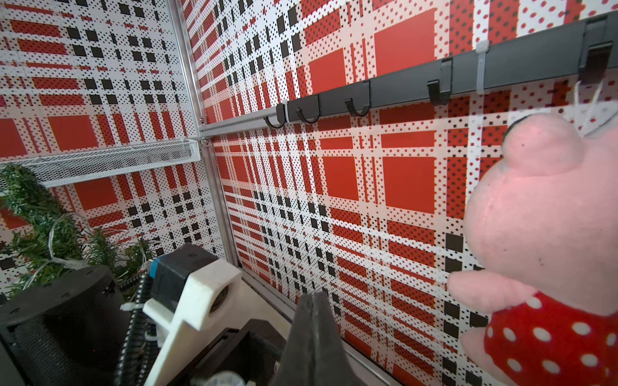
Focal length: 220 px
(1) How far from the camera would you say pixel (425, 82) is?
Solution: Approximately 20.7 cm.
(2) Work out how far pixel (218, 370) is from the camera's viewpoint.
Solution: Approximately 15.7 cm.
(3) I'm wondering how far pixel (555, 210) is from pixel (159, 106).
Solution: Approximately 80.4 cm.
